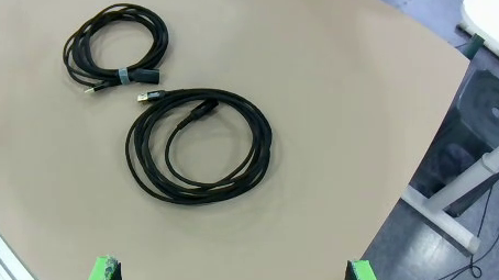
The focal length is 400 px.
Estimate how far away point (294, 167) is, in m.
0.45
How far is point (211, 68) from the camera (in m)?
0.51
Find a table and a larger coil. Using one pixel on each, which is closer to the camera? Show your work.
Table: pixel (307, 47), depth: about 51.3 cm
Larger coil: pixel (139, 156), depth: about 44.9 cm
Depths: 44.9 < 51.3
Closer: larger coil
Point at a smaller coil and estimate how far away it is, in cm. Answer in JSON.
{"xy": [77, 49], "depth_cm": 51.1}
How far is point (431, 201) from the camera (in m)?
1.13
